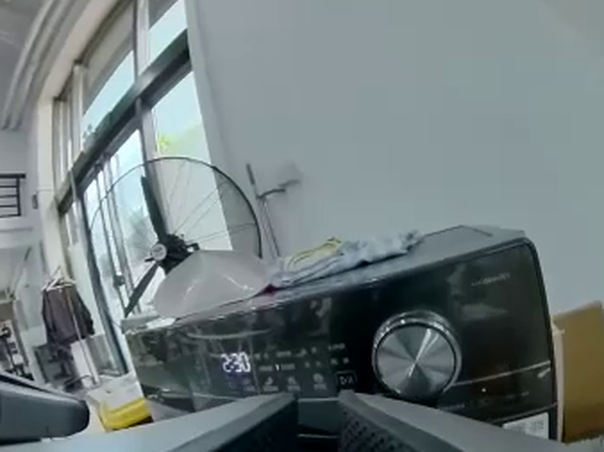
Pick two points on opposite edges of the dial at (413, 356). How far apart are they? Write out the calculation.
Physical size ~ 6.5 cm
Edges: (372, 356), (460, 356)
Apparent size = 460 - 372 = 88 px
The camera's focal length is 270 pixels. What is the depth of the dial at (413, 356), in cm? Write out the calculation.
Distance from the camera = focal length * physical size / apparent size = 270 * 6.5 / 88 = 19.9 cm
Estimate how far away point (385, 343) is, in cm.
19.9
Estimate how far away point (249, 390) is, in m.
0.266
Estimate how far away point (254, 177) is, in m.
1.115
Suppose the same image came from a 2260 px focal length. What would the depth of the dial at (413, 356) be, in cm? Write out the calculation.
Distance from the camera = focal length * physical size / apparent size = 2260 * 6.5 / 88 = 166.9 cm
